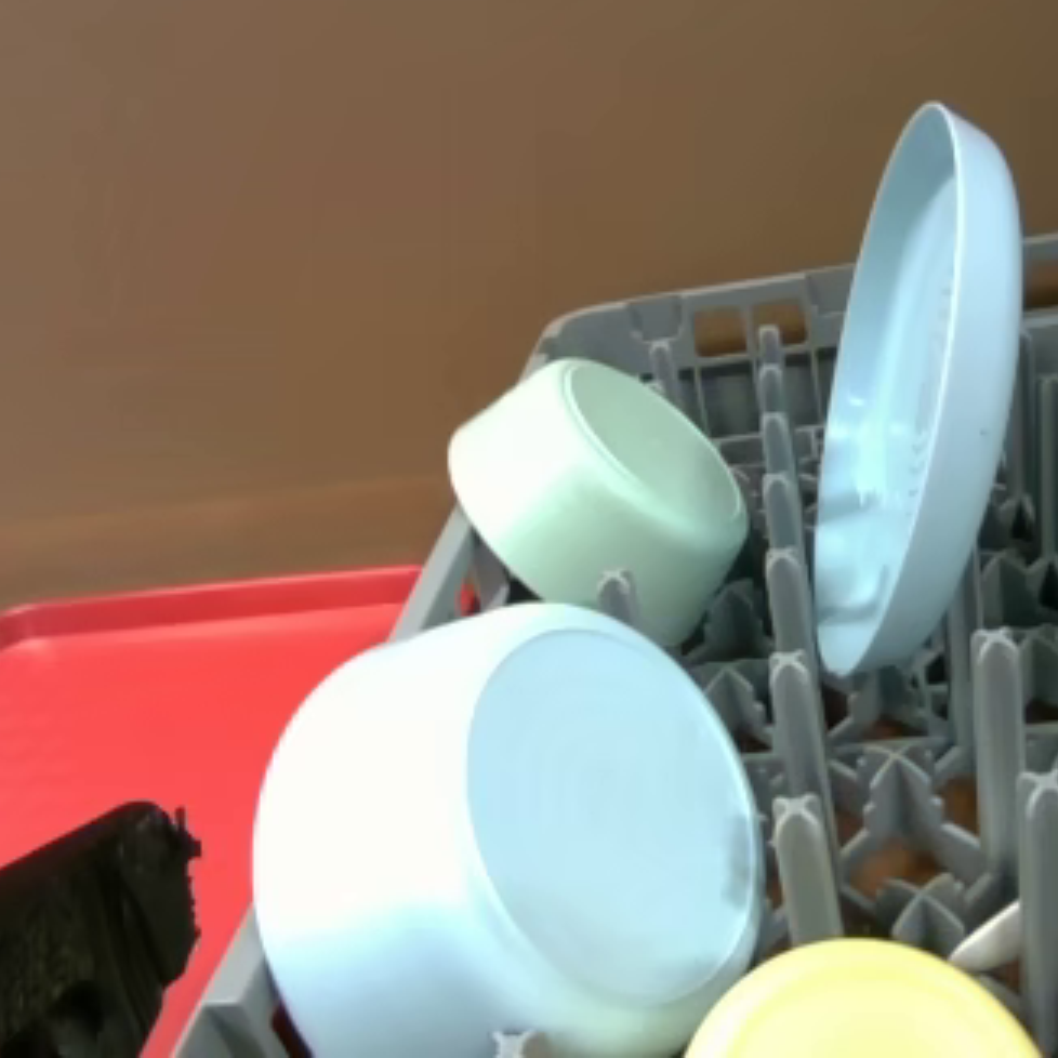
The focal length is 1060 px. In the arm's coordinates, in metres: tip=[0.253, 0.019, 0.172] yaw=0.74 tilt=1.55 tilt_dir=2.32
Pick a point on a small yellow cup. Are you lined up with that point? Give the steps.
Small yellow cup: at (864, 997)
Where the gripper would land, going straight down: below the image
Gap right in the image ≈ 0.016 m
Gap up in the image ≈ 0.042 m
Image right, in the arm's axes = (cos(yaw), sin(yaw)) = (cos(0.74), sin(0.74)) = (0.738, 0.674)
Image up, in the arm's axes = (-sin(yaw), cos(yaw)) = (-0.674, 0.738)
Move = gap right * image right + gap up * image up = 0.016 * (0.738, 0.674) + 0.042 * (-0.674, 0.738) = (-0.017, 0.042) m
Goal = tip + move = (0.253, 0.019) + (-0.017, 0.042) = (0.236, 0.061) m
Distance to move = sqrt((-0.017)^2 + 0.042^2) = 0.045 m
Lined up (within 0.02 m)? 0.045 >= 0.02, so no
